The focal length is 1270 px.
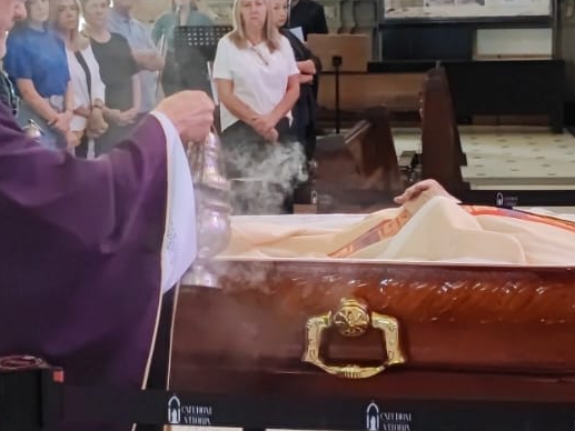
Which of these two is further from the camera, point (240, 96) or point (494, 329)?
point (240, 96)

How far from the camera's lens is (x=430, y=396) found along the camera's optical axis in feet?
7.60

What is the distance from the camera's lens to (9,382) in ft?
5.74

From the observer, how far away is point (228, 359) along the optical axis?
2.51 meters

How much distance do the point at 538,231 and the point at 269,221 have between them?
27.4 inches

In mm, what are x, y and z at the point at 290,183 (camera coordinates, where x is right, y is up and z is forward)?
(17, 141, 5595)

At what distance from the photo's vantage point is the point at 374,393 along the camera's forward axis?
241 cm

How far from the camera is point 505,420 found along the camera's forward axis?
1.79 metres

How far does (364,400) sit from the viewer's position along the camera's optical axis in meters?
1.83

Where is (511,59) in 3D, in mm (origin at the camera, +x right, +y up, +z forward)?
(2409, 1683, 13523)

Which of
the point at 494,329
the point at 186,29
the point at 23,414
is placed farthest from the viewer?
the point at 186,29

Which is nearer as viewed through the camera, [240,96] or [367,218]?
[367,218]

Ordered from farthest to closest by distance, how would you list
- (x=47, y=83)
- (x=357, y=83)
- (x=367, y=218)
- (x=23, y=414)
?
(x=357, y=83) → (x=47, y=83) → (x=367, y=218) → (x=23, y=414)

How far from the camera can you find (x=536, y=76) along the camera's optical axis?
13270 mm

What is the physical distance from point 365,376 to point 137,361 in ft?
1.71

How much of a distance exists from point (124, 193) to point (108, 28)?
493 centimetres

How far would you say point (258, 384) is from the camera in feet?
8.15

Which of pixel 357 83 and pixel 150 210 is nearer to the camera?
pixel 150 210

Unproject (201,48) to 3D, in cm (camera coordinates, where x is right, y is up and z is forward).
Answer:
(-53, 105, 792)

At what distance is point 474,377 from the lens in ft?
7.81

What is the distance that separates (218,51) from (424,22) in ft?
27.4

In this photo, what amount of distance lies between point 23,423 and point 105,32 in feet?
16.7

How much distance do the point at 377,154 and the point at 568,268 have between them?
4057 millimetres
